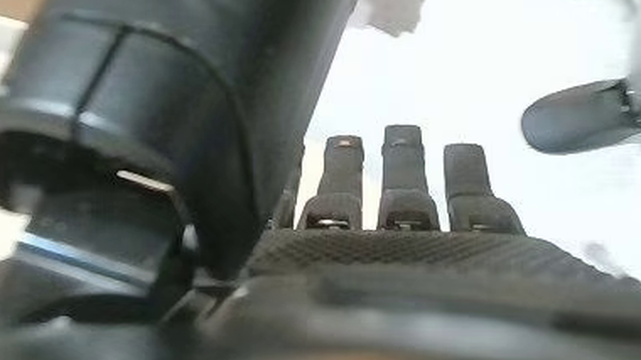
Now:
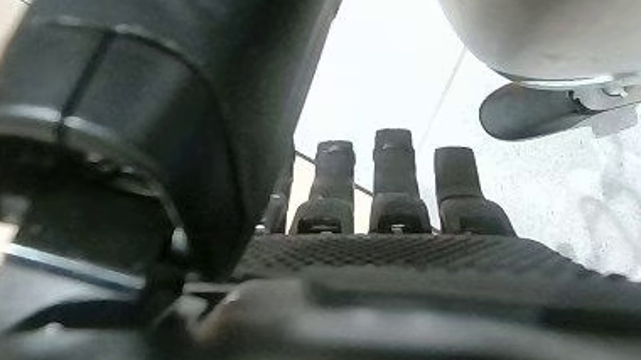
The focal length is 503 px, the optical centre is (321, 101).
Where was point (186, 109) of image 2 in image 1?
on the gripper
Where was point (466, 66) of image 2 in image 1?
[506, 72]
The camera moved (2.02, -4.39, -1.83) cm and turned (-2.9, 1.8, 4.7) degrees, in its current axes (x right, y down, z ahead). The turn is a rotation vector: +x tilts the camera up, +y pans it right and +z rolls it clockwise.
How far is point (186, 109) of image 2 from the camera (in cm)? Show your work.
Match in image 1: it moves with the camera, so can't triangulate
Estimated depth ≈ 5.1 cm
